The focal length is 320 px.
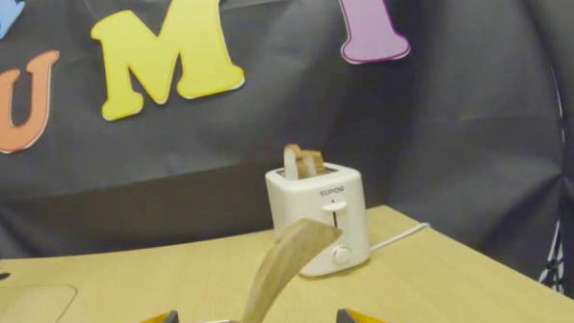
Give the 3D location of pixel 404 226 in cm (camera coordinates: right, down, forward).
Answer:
(24.4, 14.2, 61.0)

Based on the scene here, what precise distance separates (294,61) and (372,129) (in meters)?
0.23

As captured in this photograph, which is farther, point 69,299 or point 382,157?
point 382,157

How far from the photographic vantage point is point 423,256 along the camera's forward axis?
1.519 ft

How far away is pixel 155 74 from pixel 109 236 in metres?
0.45

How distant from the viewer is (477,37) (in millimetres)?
613

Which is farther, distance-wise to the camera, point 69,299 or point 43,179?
point 43,179

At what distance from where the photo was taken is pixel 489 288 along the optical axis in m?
0.33

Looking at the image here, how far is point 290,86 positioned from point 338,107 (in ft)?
0.36

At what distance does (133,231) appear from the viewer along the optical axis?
2.189 feet

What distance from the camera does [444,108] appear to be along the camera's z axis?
2.113ft

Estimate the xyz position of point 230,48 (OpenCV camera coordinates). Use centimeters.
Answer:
(-11.1, -27.4, 62.7)

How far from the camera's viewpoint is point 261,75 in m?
0.63

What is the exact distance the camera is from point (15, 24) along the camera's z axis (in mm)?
654

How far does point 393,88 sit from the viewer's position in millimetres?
640

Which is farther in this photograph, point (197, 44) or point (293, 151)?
point (197, 44)

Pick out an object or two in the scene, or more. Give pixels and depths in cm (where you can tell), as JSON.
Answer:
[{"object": "toaster", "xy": [317, 216]}, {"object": "table", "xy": [485, 308], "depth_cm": 28.8}, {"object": "wooden spoon", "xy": [264, 298]}, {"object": "clear shallow tray", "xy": [9, 316]}]

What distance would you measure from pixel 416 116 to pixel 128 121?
63.5 centimetres
